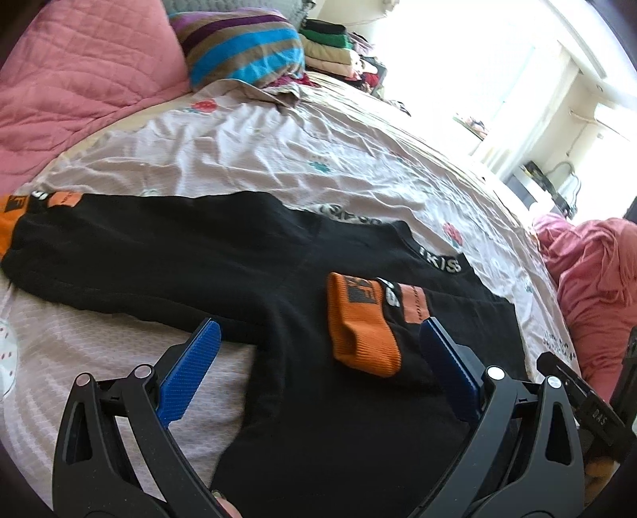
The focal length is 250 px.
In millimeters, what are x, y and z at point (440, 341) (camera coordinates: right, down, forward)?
(48, 34, 84)

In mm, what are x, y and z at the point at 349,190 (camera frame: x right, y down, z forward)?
(49, -98, 363)

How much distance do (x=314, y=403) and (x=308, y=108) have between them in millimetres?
648

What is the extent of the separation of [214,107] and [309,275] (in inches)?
16.11

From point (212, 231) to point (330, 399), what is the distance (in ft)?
0.543

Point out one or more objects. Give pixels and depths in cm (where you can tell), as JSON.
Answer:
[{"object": "pink pillow", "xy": [80, 68]}, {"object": "orange cuff", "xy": [10, 215]}, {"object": "striped pillow", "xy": [243, 52], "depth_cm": 44.7}]

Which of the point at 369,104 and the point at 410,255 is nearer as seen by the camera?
the point at 410,255

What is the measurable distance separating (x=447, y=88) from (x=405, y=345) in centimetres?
304.7

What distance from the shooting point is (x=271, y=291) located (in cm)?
17.8

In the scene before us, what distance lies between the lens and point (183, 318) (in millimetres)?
139

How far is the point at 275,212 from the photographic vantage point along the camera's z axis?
0.765 ft

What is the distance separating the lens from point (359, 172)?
0.426m

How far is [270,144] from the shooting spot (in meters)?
0.361

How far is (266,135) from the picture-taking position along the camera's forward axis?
376 millimetres

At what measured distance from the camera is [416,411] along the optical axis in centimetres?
15.9

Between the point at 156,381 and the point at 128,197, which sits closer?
the point at 156,381

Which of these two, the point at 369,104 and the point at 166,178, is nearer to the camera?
the point at 166,178

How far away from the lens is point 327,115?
582 millimetres
